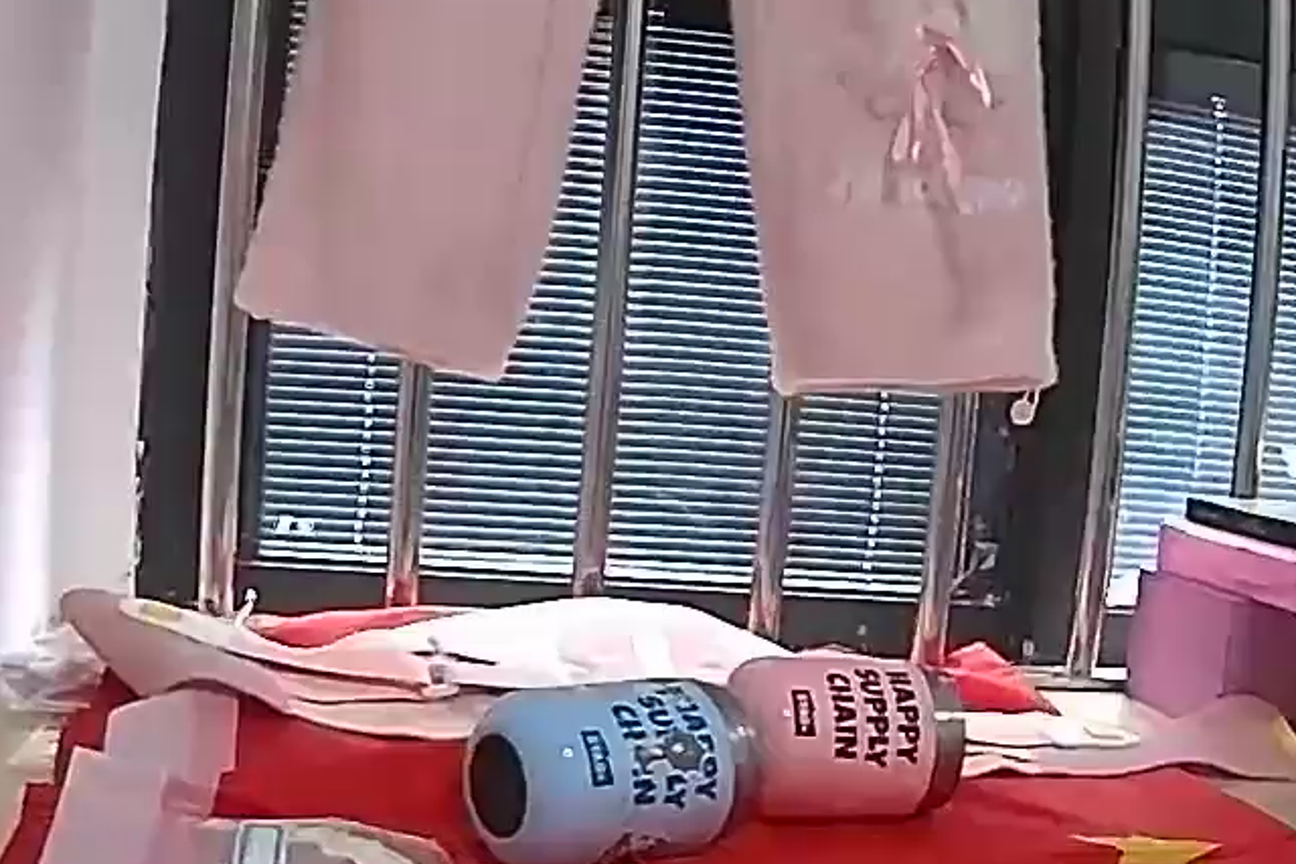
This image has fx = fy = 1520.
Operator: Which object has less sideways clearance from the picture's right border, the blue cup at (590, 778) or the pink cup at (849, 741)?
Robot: The pink cup
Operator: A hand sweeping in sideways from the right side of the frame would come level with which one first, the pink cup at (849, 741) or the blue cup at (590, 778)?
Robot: The pink cup
